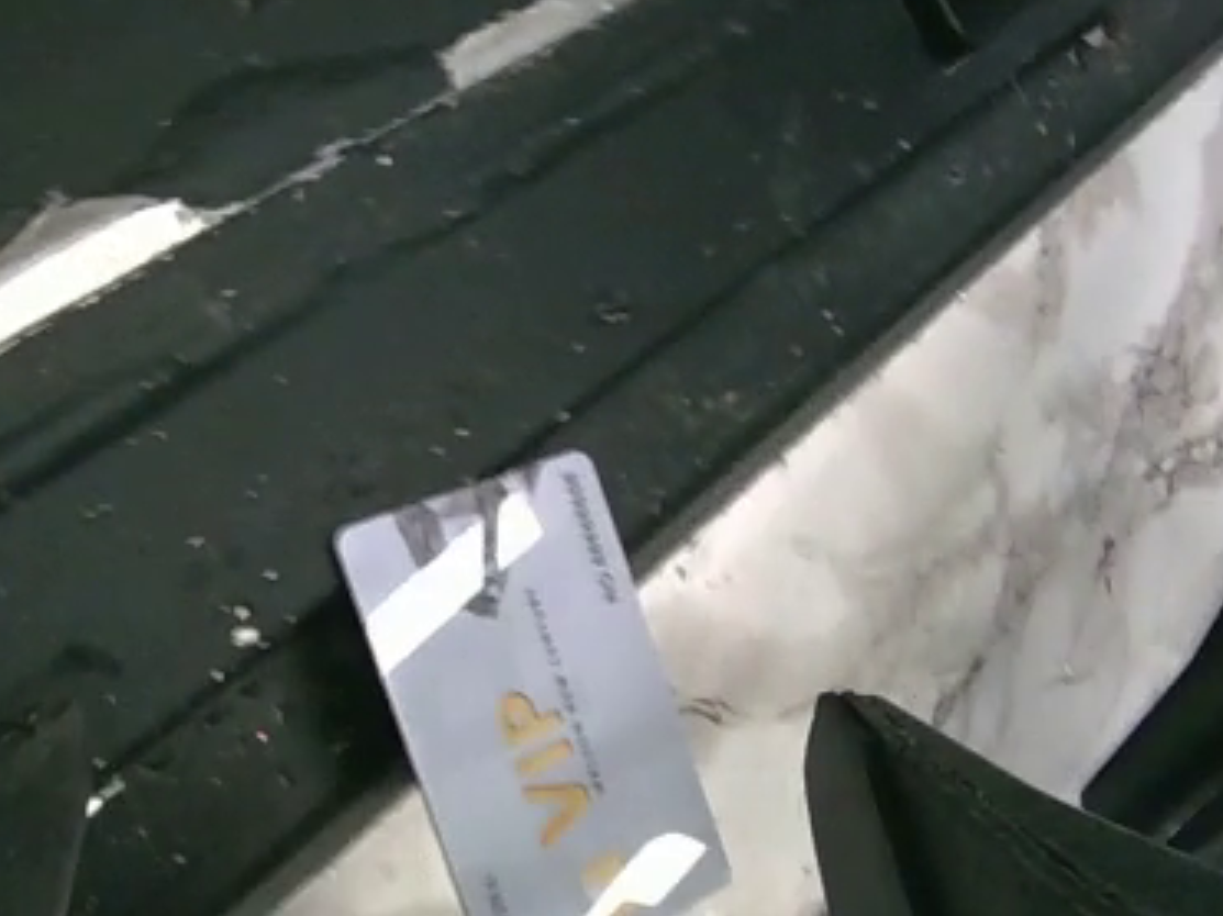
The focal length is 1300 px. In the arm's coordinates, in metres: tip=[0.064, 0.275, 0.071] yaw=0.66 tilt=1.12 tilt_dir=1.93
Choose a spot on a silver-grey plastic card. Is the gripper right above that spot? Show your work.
Silver-grey plastic card: at (529, 726)
Spot straight below the gripper: (261, 746)
Gap right in the picture ≈ 0.048 m
Gap up in the picture ≈ 0.003 m
Picture right, in the arm's axes = (cos(yaw), sin(yaw)) = (cos(0.66), sin(0.66)) = (0.790, 0.613)
Picture up, in the arm's axes = (-sin(yaw), cos(yaw)) = (-0.613, 0.790)
Move = gap right × picture right + gap up × picture up = 0.048 × (0.790, 0.613) + 0.003 × (-0.613, 0.790) = (0.036, 0.032) m
Target = tip + move = (0.064, 0.275) + (0.036, 0.032) = (0.100, 0.307) m
Distance to move = √(0.036² + 0.032²) = 0.048 m
Lined up (within 0.02 m)? 0.048 ≥ 0.02, so no
